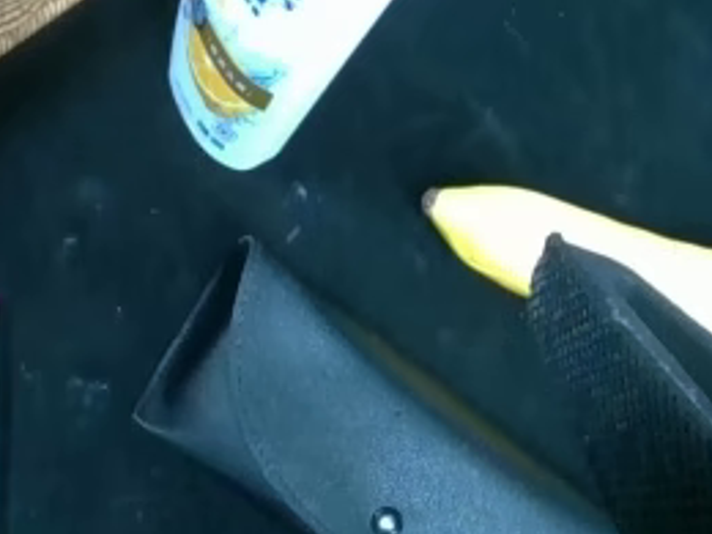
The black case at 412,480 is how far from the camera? Depth: 0.281 m.
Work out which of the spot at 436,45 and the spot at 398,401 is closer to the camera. The spot at 398,401 is closest.
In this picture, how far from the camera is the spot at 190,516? 0.288 m or so.
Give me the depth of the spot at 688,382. 0.101 m from the camera.
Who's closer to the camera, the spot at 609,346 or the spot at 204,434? That would be the spot at 609,346.
